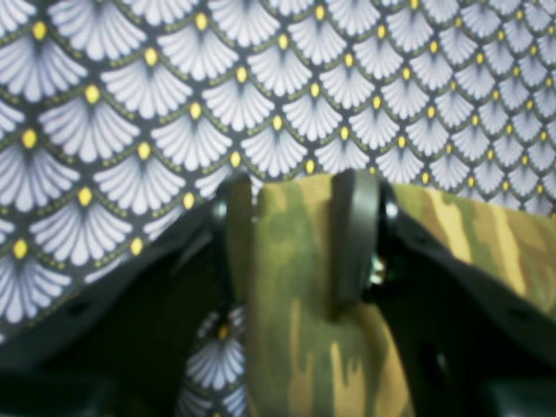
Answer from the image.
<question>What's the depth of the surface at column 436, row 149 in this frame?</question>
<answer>18.9 centimeters.</answer>
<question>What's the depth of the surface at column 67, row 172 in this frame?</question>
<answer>12.7 centimeters.</answer>
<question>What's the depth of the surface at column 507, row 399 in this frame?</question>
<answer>4.1 centimeters.</answer>
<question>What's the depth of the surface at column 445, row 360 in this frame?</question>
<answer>6.8 centimeters.</answer>
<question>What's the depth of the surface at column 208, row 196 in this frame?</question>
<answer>14.6 centimeters.</answer>
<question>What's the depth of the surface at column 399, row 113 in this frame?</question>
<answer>18.1 centimeters.</answer>
